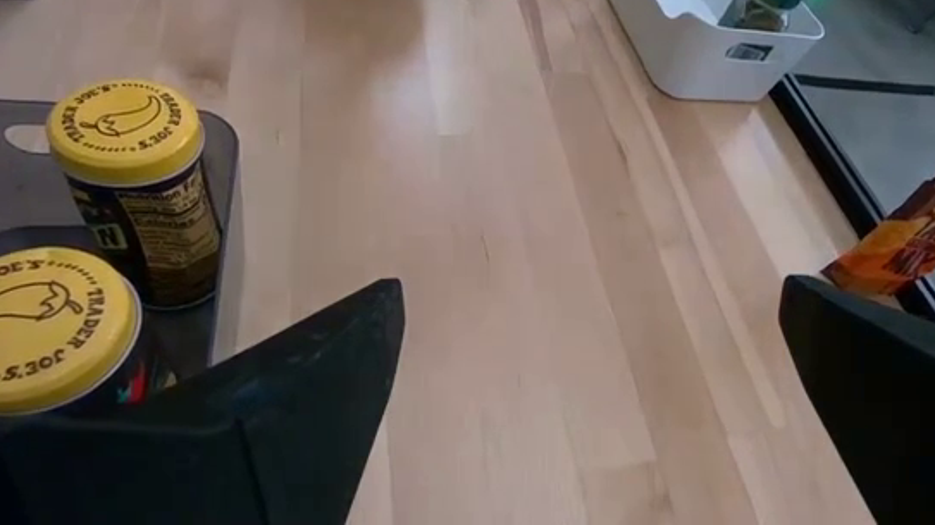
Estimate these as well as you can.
Question: Is the yellow-lidded spice jar seen at (126, 131) neither right of the centre nor in the exact middle of the photo? Format: JSON
Answer: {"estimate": "yes"}

Question: Would the yellow-lidded spice jar seen at (126, 131) survive a crop that discards the right half of the image? Format: JSON
Answer: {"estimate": "yes"}

Question: In a Cartesian frame with y pointing up over the image, would subtracting the y of the yellow lid seen at (61, 308) from the y of the yellow-lidded spice jar seen at (126, 131) give a negative or positive number? Format: JSON
Answer: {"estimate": "positive"}

